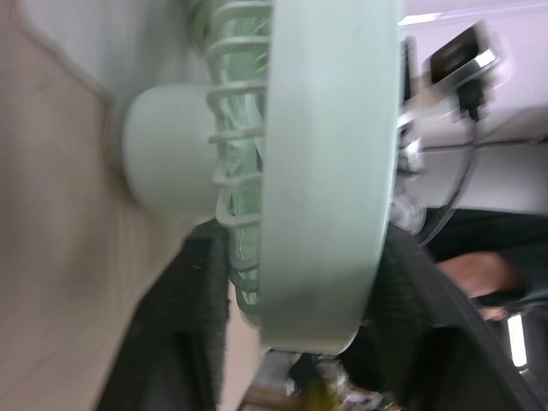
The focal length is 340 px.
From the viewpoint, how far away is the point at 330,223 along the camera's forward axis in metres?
0.064

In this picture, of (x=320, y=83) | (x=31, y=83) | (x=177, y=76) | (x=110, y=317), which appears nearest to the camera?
(x=320, y=83)

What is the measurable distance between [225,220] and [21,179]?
0.180 ft

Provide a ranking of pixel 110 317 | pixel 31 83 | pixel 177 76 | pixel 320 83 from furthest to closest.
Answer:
pixel 177 76 > pixel 110 317 > pixel 31 83 > pixel 320 83

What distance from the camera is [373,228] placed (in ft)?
0.211

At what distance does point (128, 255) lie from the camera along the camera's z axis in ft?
0.425

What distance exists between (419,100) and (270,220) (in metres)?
0.210

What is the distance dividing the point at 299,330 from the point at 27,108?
0.294ft

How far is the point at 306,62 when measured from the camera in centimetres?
6.2

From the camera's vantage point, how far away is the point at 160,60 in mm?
157

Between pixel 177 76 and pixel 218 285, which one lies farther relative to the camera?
pixel 177 76

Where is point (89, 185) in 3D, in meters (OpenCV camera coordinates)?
(-0.060, -0.006, 0.109)

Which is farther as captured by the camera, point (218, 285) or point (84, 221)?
point (84, 221)

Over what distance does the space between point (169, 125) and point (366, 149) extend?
0.089 meters

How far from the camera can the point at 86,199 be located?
0.108 m

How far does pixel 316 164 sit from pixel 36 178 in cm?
7.6

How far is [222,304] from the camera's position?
0.067m

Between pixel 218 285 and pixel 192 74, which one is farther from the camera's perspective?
pixel 192 74

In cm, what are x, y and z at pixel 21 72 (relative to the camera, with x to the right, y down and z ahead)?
(-6.5, -3.4, 8.6)

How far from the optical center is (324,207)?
63mm

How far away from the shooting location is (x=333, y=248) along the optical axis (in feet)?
0.214

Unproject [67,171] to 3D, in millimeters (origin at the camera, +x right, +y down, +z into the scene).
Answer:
(-62, -10, 100)

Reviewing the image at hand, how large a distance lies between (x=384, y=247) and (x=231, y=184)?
0.036 m
